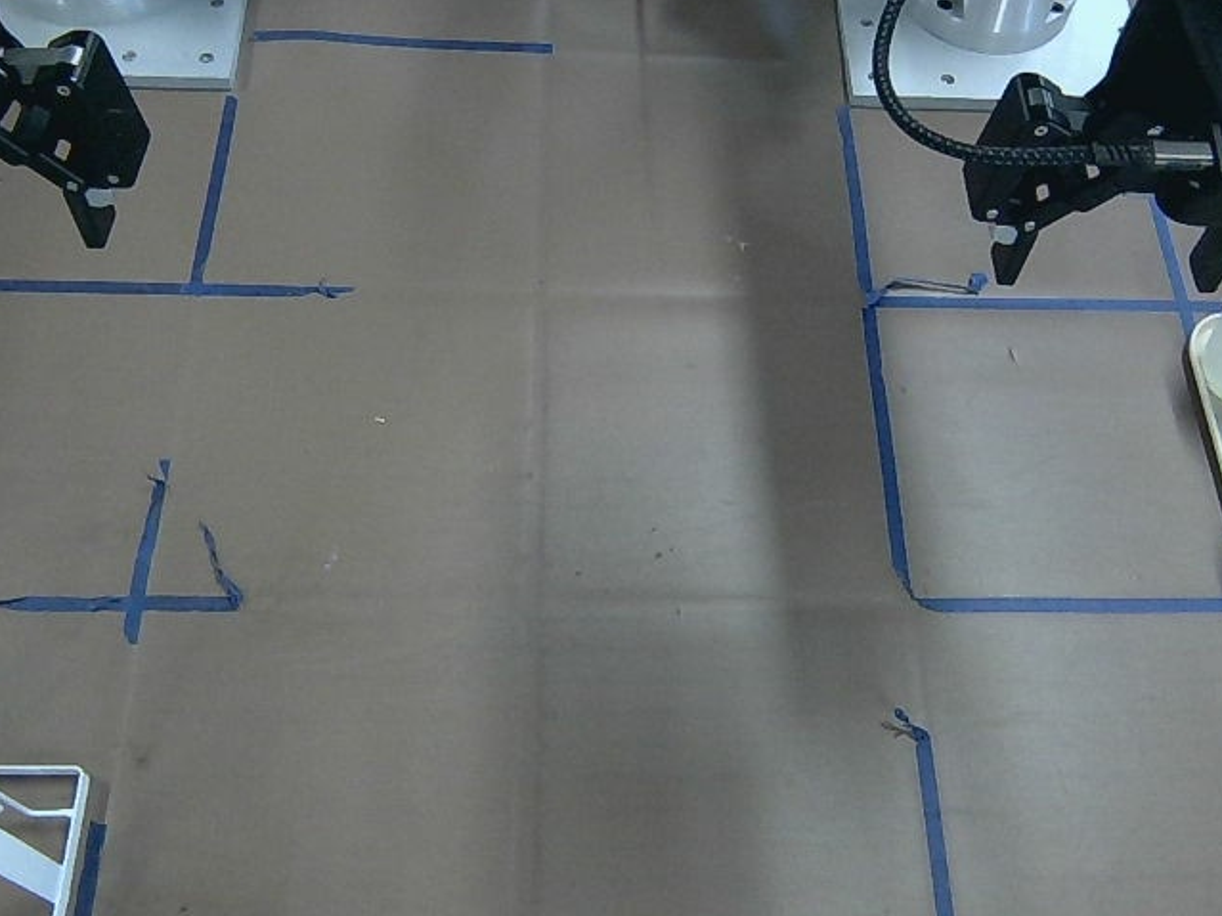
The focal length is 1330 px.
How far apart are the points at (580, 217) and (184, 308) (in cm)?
29.4
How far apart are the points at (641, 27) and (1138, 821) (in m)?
0.710
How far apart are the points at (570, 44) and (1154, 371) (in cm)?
52.6
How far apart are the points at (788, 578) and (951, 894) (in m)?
0.213
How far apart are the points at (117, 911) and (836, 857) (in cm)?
41.1
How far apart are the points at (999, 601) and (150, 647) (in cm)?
54.1
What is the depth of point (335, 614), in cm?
84.2
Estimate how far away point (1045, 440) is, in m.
0.937
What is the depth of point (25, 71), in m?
0.494
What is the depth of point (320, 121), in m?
1.045
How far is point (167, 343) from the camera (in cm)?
93.8
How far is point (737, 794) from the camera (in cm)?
79.7
